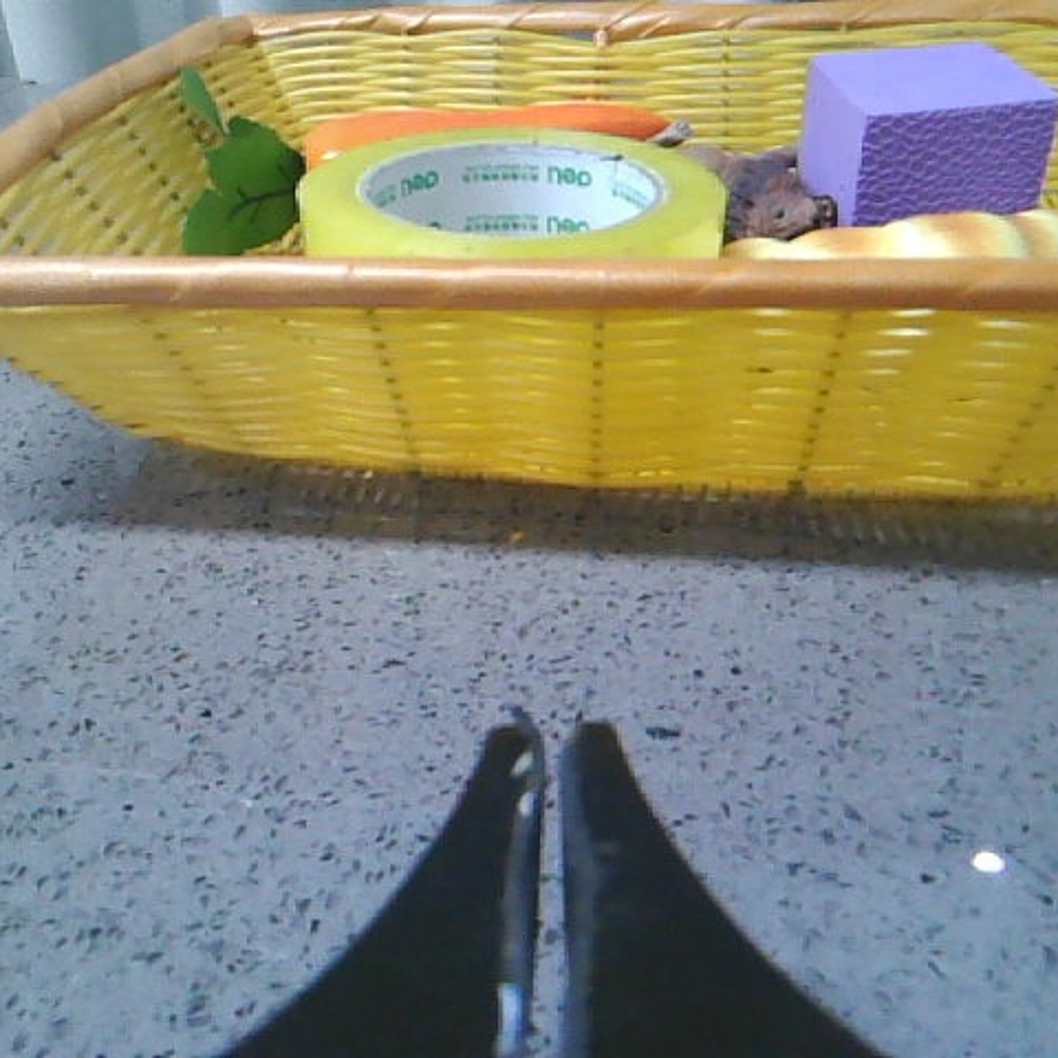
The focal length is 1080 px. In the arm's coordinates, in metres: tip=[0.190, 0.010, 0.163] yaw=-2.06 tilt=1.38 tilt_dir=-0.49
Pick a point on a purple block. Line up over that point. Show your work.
Purple block: pixel (926, 131)
Where the gripper would land: below the picture
Gap right in the picture ≈ 0.117 m
Gap up in the picture ≈ 0.246 m
Picture right, in the arm's axes = (cos(yaw), sin(yaw)) = (cos(-2.06), sin(-2.06)) = (-0.470, -0.883)
Picture up, in the arm's axes = (-sin(yaw), cos(yaw)) = (0.883, -0.470)
Move = gap right · picture right + gap up · picture up = 0.117 · (-0.470, -0.883) + 0.246 · (0.883, -0.470) = (0.162, -0.219) m
Goal = tip + move = (0.190, 0.010) + (0.162, -0.219) = (0.352, -0.209) m
Length of the move = √(0.162² + (-0.219)²) = 0.272 m
Already lined up (within 0.02 m)? 0.272 ≥ 0.02, so no
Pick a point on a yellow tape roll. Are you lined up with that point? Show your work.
Yellow tape roll: pixel (510, 199)
Where the gripper would land: below the picture
Gap right in the picture ≈ -0.007 m
Gap up in the picture ≈ 0.236 m
Picture right, in the arm's axes = (cos(yaw), sin(yaw)) = (cos(-2.06), sin(-2.06)) = (-0.470, -0.883)
Picture up, in the arm's axes = (-sin(yaw), cos(yaw)) = (0.883, -0.470)
Move = gap right · picture right + gap up · picture up = -0.007 · (-0.470, -0.883) + 0.236 · (0.883, -0.470) = (0.212, -0.105) m
Goal = tip + move = (0.190, 0.010) + (0.212, -0.105) = (0.402, -0.095) m
Length of the move = √(0.212² + (-0.105)²) = 0.237 m
Lined up (within 0.02 m)? 0.237 ≥ 0.02, so no
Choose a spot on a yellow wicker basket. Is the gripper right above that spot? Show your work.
Yellow wicker basket: pixel (565, 378)
Where the gripper would land: below the picture
Gap right in the picture ≈ 0.005 m
Gap up in the picture ≈ 0.118 m
Picture right, in the arm's axes = (cos(yaw), sin(yaw)) = (cos(-2.06), sin(-2.06)) = (-0.470, -0.883)
Picture up, in the arm's axes = (-sin(yaw), cos(yaw)) = (0.883, -0.470)
Move = gap right · picture right + gap up · picture up = 0.005 · (-0.470, -0.883) + 0.118 · (0.883, -0.470) = (0.102, -0.060) m
Goal = tip + move = (0.190, 0.010) + (0.102, -0.060) = (0.292, -0.050) m
Length of the move = √(0.102² + (-0.060)²) = 0.118 m
Lined up (within 0.02 m)? 0.118 ≥ 0.02, so no
